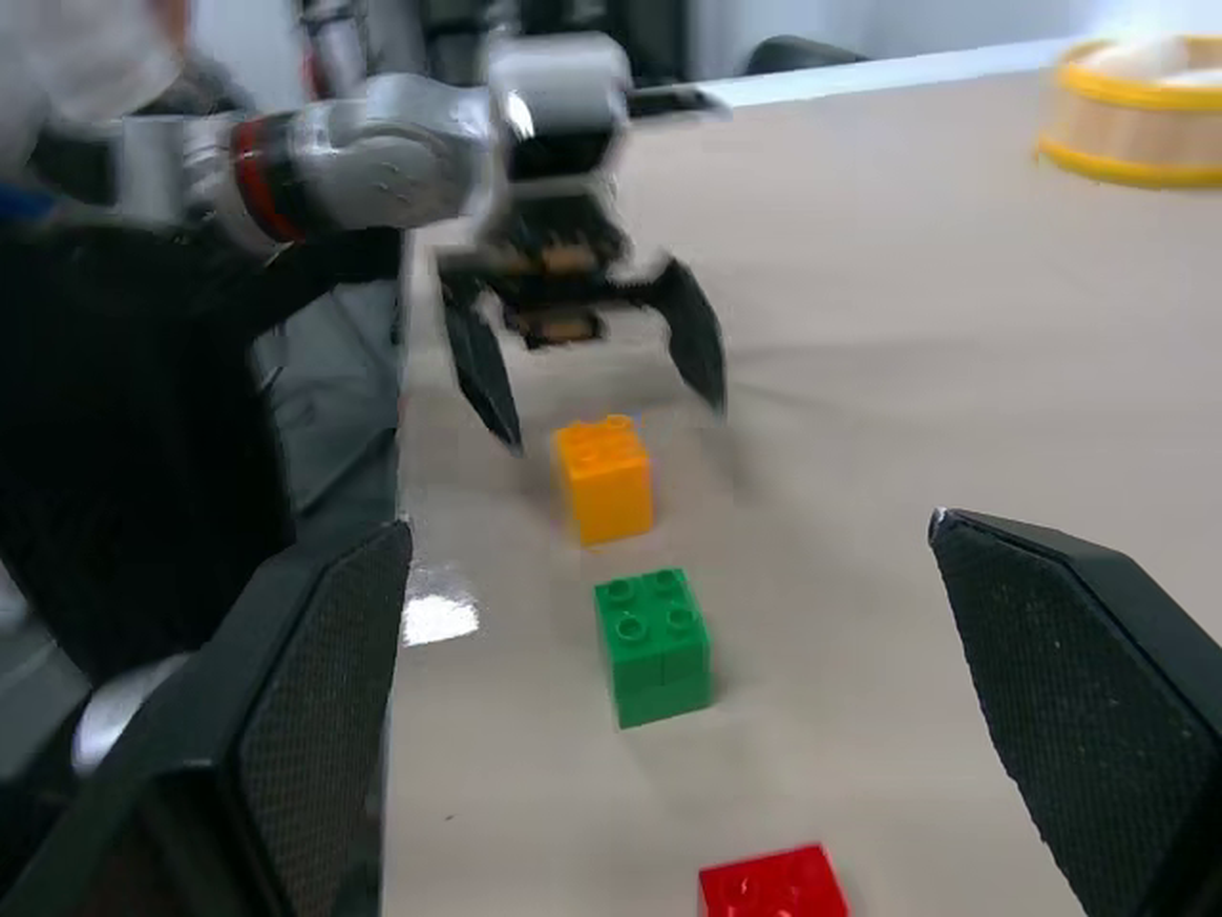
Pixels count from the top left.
Q: width of the orange-yellow cube near (600, 457)?
A: 1.3 in
Q: How long is the orange-yellow cube near (600, 457)?
A: 1.8 in
Q: Quick check: how far is the orange-yellow cube near (600, 457) from the red cube near (791, 883)?
A: 6.2 in
